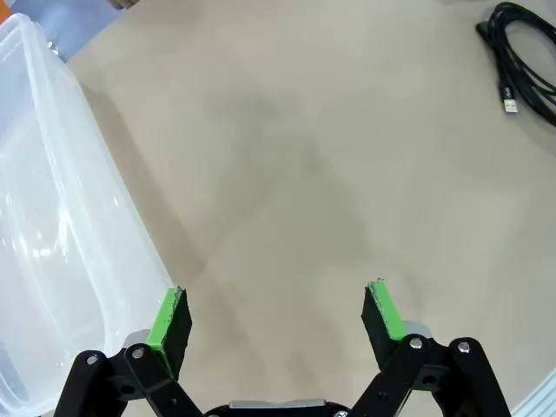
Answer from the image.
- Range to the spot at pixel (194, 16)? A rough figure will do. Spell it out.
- Two hundred seventy-six millimetres
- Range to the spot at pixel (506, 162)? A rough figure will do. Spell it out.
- Two hundred twenty-six millimetres
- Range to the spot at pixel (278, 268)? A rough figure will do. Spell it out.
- Two hundred forty-two millimetres
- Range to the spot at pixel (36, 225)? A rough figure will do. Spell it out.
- Two hundred sixty-three millimetres
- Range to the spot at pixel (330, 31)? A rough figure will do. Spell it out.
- Two hundred fifty-six millimetres
